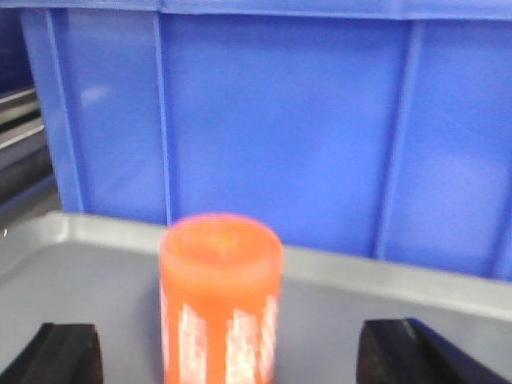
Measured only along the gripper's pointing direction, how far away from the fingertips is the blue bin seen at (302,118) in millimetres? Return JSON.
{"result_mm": 182}
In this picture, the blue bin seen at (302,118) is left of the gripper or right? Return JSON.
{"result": "right"}
